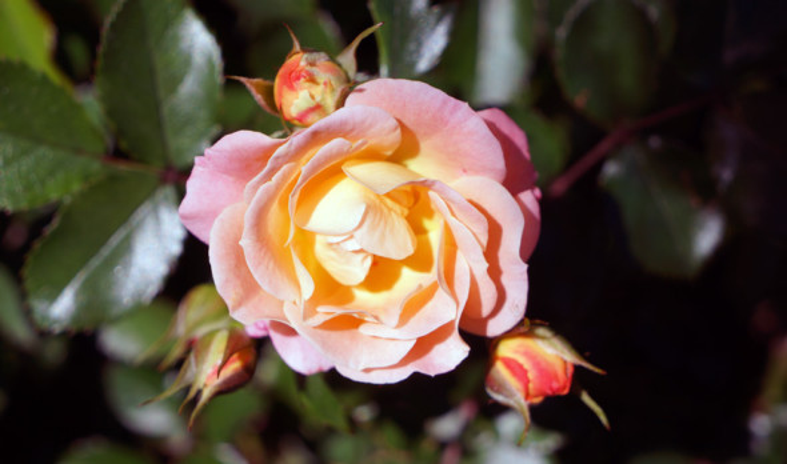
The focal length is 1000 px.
- Judging by the image, how wide do you think the rose bloom is, in centimeters? Answer in JSON.
- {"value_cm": 6.5}
- Does a 4.1 cm opening suffice to grasp the pointed leaflet at [104, 252] across its width? Answer in JSON.
- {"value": true}
- What is the longest dimension of the pointed leaflet at [104, 252], in centimeters? Answer in JSON.
- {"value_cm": 4.4}
- Could you tell me how far apart the pointed leaflet at [104, 252] and the rose bloom at [372, 231] really are, in centimeters? Answer in JSON.
- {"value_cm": 7.4}
